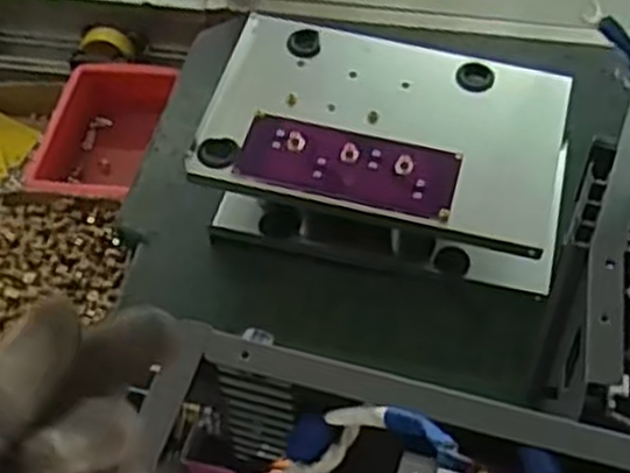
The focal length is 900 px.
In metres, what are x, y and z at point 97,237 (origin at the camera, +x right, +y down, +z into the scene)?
(-0.158, 0.000, 0.661)

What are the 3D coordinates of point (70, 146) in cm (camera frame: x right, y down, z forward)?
(-20.4, -7.5, 75.9)

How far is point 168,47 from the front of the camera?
0.808m

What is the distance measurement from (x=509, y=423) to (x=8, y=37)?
0.639 metres

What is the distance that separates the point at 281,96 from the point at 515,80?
15.8 centimetres

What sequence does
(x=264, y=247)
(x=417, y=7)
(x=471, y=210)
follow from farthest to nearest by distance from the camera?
1. (x=417, y=7)
2. (x=264, y=247)
3. (x=471, y=210)

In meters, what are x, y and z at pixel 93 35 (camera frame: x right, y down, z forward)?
(-0.193, -0.175, 0.795)

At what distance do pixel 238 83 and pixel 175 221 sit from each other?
104 mm

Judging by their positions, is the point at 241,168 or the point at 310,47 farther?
the point at 310,47

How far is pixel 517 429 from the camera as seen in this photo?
14.38 inches

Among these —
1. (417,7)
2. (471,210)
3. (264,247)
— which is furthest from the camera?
(417,7)

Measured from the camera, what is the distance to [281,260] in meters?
0.601

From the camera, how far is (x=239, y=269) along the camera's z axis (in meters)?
0.599

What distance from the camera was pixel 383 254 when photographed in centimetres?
59.4

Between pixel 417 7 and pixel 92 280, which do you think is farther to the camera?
pixel 417 7

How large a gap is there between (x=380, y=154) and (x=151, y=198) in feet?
0.560

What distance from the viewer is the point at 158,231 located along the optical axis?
61.7 cm

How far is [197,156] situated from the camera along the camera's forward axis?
569 millimetres

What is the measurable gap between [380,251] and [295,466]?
0.235 metres

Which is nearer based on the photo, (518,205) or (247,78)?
(518,205)

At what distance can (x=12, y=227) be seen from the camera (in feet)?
2.198

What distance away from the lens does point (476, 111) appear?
1.943ft

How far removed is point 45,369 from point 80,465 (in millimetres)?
31
